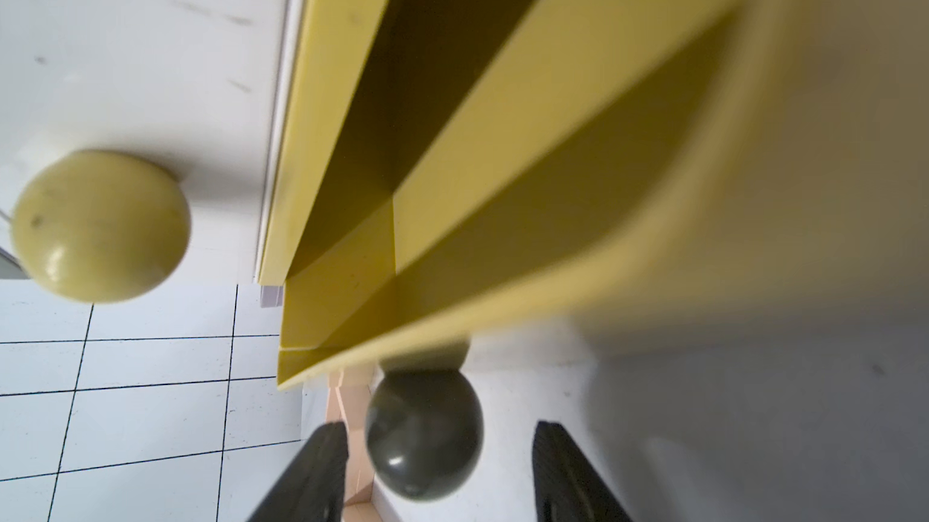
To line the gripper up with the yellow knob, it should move 6.0 centimeters to the left and 5.7 centimeters up.
